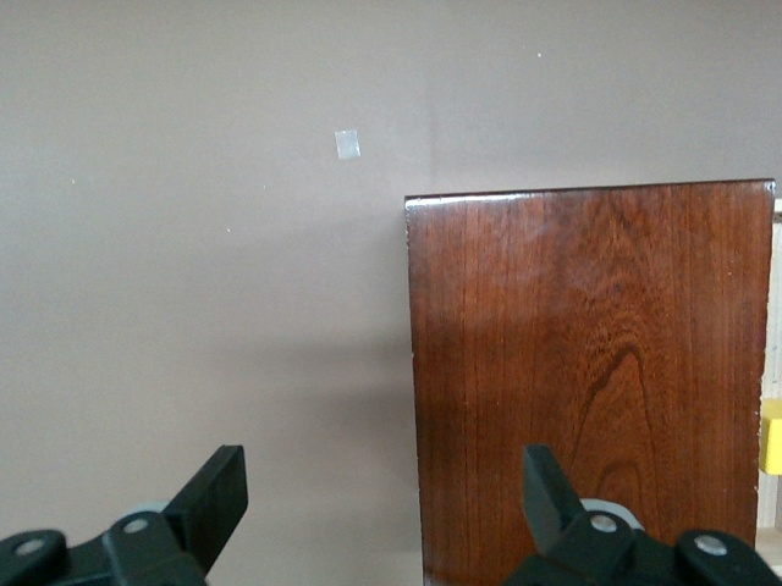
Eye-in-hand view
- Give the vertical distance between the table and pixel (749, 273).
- 0.210 metres
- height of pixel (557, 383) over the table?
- 0.213 metres
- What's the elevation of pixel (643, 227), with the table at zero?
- 0.211 metres
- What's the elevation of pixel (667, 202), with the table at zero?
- 0.210 metres
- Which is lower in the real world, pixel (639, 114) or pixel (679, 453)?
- Pixel (639, 114)
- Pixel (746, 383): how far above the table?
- 0.211 metres
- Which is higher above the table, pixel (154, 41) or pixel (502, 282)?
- Pixel (502, 282)
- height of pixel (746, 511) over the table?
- 0.211 metres
